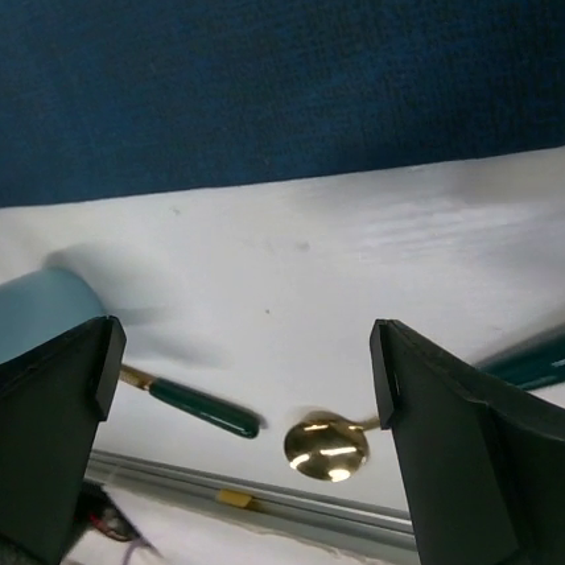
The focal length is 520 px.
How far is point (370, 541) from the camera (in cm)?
31.6
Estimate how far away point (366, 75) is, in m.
0.152
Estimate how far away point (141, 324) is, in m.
0.308
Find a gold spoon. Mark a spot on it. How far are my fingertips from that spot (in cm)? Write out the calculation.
Where the fingertips would meet: at (244, 329), depth ≈ 14.9 cm
Gold spoon: at (325, 448), depth ≈ 26.3 cm
Ahead = object depth - fingertip depth = 26.3 - 14.9 = 11.4 cm
Right of the fingertips ≈ 3.6 cm
Down from the fingertips ≈ 7.5 cm
Distance = sqrt(ahead^2 + right^2 + down^2) = sqrt(11.4^2 + 3.6^2 + 7.5^2) = 14.1 cm
